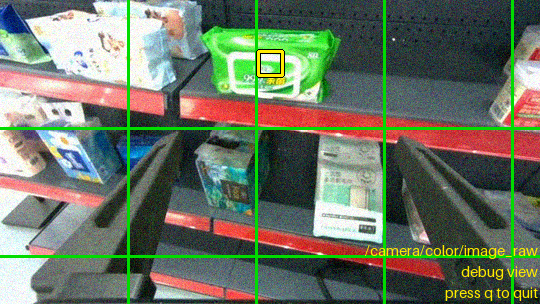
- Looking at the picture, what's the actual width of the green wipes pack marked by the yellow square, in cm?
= 10.5
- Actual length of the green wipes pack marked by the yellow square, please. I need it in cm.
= 18.1
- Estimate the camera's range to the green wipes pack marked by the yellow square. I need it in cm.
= 41.7
